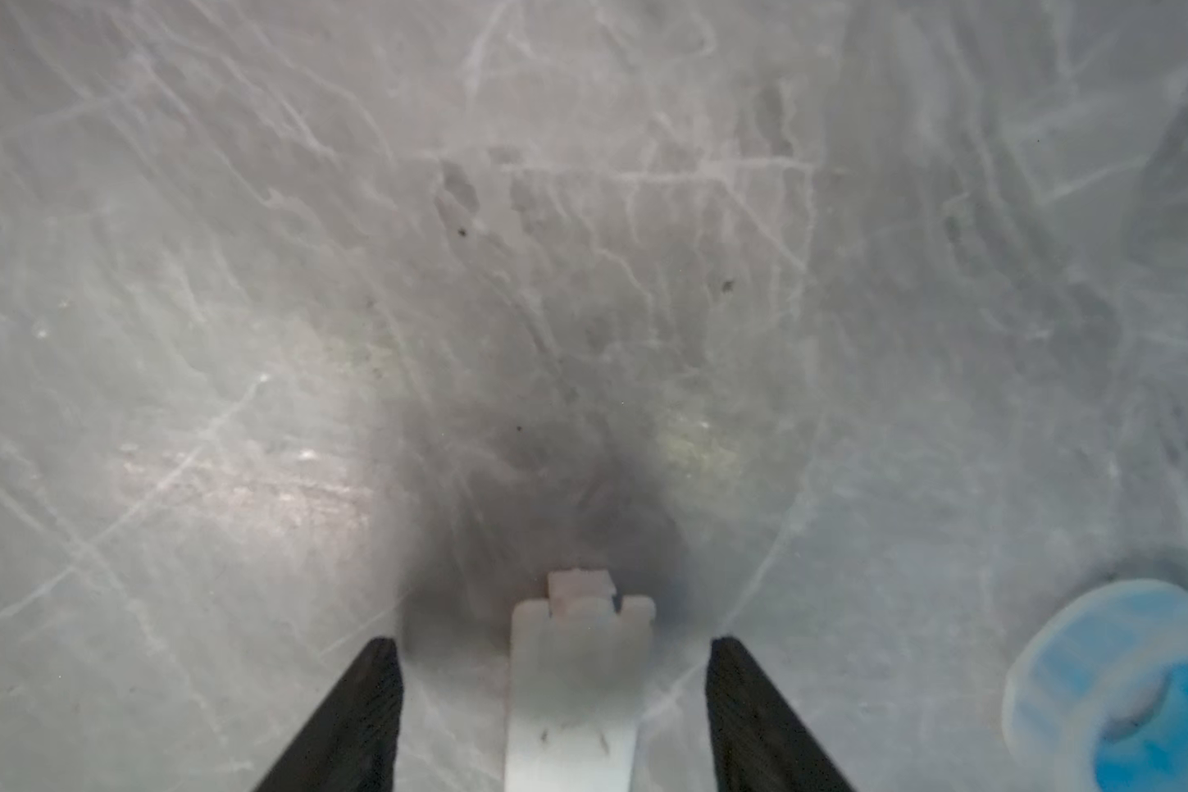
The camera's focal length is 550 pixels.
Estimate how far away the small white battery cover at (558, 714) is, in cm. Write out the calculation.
Real span ≈ 2.5 cm
Edge pixels: (507, 712), (639, 719)
Span in the image = √((639 - 507)² + (719 - 712)²) = 132 px
Depth = focal length · real span / span in the image = 550 · 2.5 / 132 = 10.4 cm
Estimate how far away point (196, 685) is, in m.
0.101
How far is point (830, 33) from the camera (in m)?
0.086
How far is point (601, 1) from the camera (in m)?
0.082
